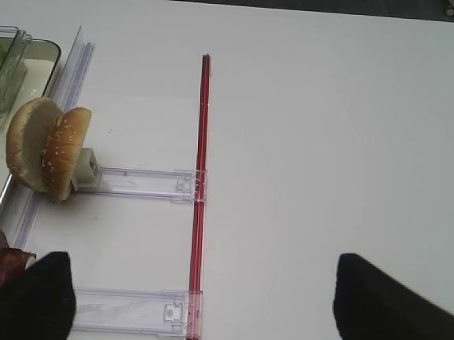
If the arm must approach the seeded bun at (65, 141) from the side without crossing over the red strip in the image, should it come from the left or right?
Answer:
left
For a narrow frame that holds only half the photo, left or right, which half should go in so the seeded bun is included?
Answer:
left
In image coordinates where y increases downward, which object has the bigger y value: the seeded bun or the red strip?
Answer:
the red strip
